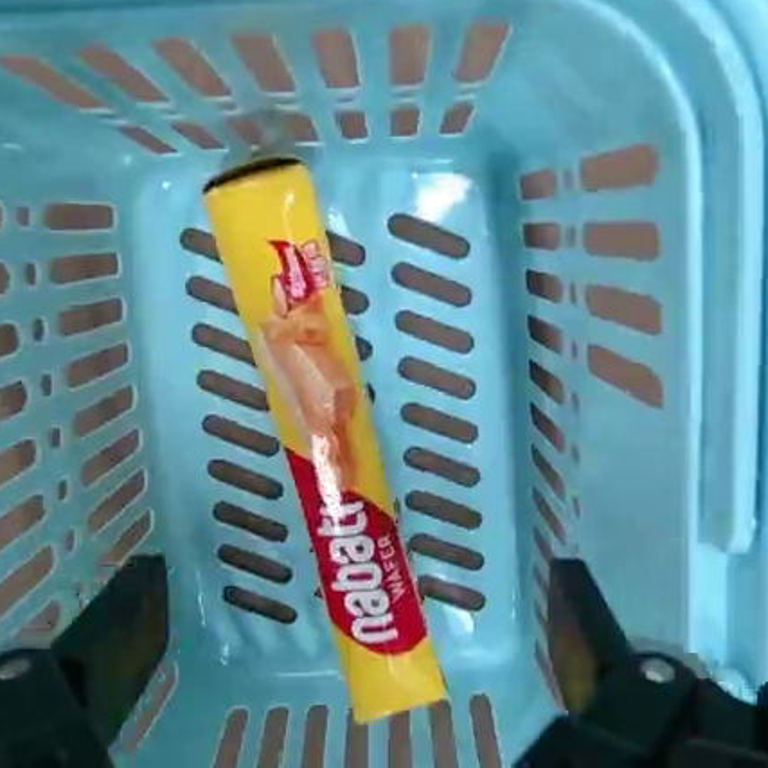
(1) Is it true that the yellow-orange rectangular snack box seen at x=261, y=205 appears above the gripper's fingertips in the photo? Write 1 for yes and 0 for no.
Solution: 1
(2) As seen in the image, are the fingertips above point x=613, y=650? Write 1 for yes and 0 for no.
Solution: 1
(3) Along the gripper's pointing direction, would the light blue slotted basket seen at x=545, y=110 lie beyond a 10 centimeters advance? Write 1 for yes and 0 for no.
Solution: 0
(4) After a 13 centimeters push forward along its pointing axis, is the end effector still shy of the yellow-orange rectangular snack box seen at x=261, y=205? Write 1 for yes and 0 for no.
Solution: 0
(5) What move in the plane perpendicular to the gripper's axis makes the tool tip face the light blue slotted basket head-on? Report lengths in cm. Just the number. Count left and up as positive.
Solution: (-5.3, 11.6)
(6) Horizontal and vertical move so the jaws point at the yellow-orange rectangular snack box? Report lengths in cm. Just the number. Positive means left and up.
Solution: (3.6, 8.6)
